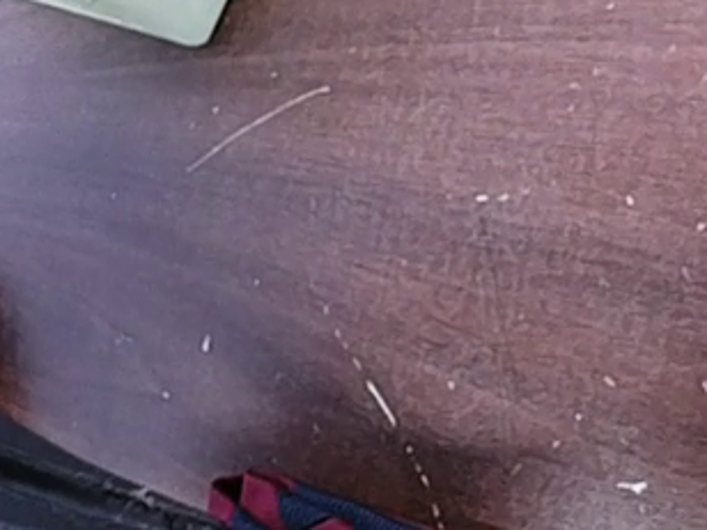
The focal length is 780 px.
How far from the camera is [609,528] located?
140 millimetres

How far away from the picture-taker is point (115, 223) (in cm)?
24.9

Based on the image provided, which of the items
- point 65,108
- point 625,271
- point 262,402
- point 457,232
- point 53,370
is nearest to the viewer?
point 625,271

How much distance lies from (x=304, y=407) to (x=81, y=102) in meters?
0.158

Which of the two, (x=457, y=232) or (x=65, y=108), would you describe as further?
(x=65, y=108)

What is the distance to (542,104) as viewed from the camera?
16.5 cm

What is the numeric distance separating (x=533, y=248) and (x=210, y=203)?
0.101 meters

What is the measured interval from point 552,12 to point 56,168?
0.193 metres

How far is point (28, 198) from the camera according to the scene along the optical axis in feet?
0.944

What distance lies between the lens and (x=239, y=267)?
0.690 ft

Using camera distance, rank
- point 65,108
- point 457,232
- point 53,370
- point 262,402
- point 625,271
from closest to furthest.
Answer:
point 625,271, point 457,232, point 262,402, point 53,370, point 65,108

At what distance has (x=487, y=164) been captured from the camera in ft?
0.561

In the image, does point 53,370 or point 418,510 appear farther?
point 53,370

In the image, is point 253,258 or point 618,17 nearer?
point 618,17

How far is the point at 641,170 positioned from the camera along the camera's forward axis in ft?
0.490

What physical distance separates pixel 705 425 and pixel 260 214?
4.96 inches

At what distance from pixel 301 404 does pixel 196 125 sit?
95 mm

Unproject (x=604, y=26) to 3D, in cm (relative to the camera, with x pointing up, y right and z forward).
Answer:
(5.1, 5.5, 15.8)

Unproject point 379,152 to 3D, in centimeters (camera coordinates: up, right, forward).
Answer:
(2.7, 0.7, 18.9)

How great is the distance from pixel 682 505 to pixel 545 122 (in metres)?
0.084

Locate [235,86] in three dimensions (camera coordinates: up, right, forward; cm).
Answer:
(5.3, -3.5, 22.5)

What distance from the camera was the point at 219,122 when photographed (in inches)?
8.92

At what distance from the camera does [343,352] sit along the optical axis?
18.5 cm
